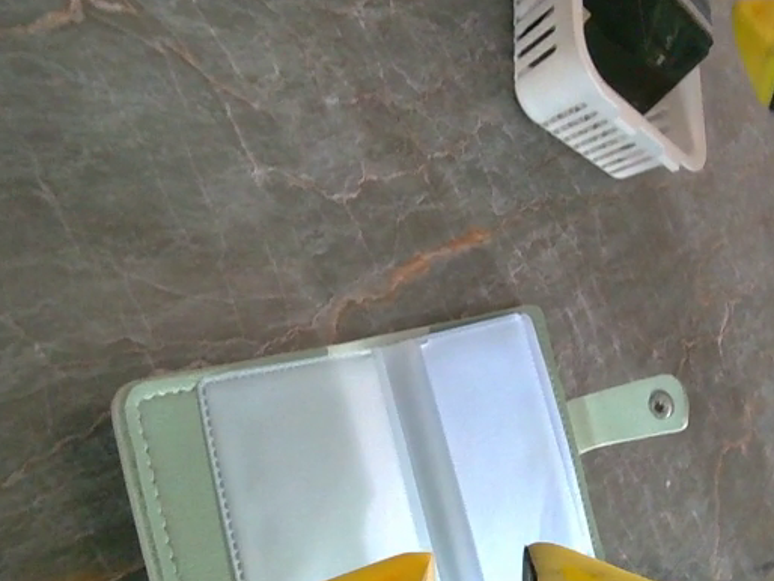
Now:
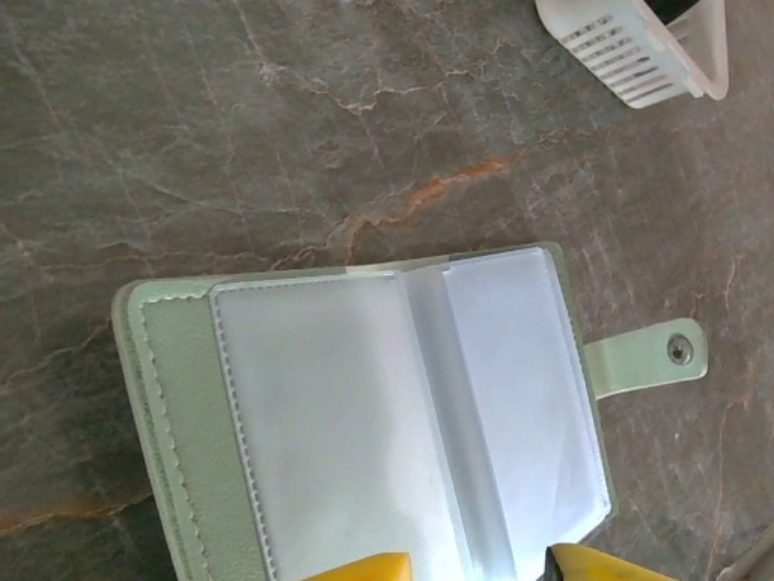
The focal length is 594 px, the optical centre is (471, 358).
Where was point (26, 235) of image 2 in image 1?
[42, 338]
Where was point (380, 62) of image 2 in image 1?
[364, 153]
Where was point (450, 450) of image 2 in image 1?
[429, 512]
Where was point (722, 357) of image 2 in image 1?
[715, 403]
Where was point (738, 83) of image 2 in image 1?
[727, 135]
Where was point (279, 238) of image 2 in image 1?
[268, 322]
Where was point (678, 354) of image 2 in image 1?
[659, 408]
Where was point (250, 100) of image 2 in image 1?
[242, 200]
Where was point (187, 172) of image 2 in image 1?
[184, 270]
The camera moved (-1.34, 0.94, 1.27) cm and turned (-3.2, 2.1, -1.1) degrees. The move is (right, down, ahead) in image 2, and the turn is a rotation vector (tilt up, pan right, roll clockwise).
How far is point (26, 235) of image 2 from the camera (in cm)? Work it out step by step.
In image 1: (42, 338)
Lens distortion: small
With the camera's turn undone = (42, 338) rotated by (3.2, -2.1, 1.1) degrees = (7, 295)
Shift in y = 295 − 235 = 60 px
Pixels from centre = 295 − 358 = -63 px
Depth = (focal length × move down − pixels from centre × move ahead) / shift = (594 × 0.94 − (-63) × 1.27) / 60 = (558.36 − (-80.01)) / 60 = 638.37 / 60 = 10.6 cm
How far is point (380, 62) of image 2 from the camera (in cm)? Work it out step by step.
In image 1: (364, 153)
Lens distortion: small
With the camera's turn undone = (364, 153) rotated by (3.2, -2.1, 1.1) degrees = (343, 111)
Shift in y = 111 − 62 = 49 px
Pixels from centre = 111 − 358 = -247 px
Depth = (focal length × move down − pixels from centre × move ahead) / shift = (594 × 0.94 − (-247) × 1.27) / 49 = (558.36 − (-313.69)) / 49 = 872.05 / 49 = 17.8 cm
